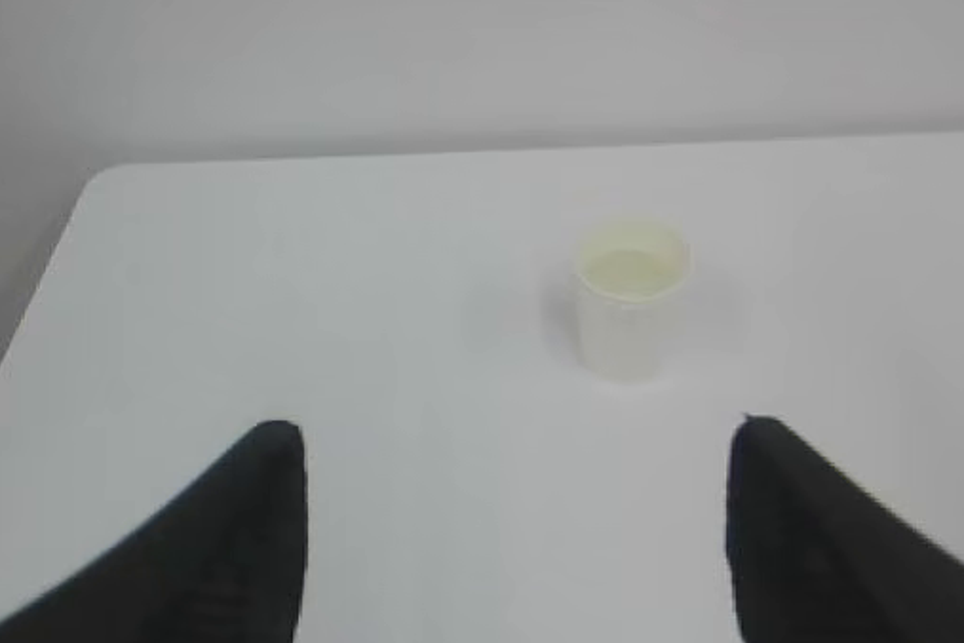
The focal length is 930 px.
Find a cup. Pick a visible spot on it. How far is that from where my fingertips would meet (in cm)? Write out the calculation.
Where the fingertips would meet: pixel (517, 489), depth ~ 12.0 cm
Cup: pixel (634, 263), depth ~ 54.0 cm
Forward = object depth - fingertip depth = 54.0 - 12.0 = 42.0 cm
Right of the fingertips ~ 7.5 cm
Down from the fingertips ~ -2.0 cm
Total distance = sqrt(forward**2 + right**2 + down**2) = sqrt(42.0**2 + 7.5**2 + (-2.0)**2) = 42.7 cm
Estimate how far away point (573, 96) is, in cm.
70.4
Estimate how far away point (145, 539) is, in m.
0.089
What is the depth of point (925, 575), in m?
0.081
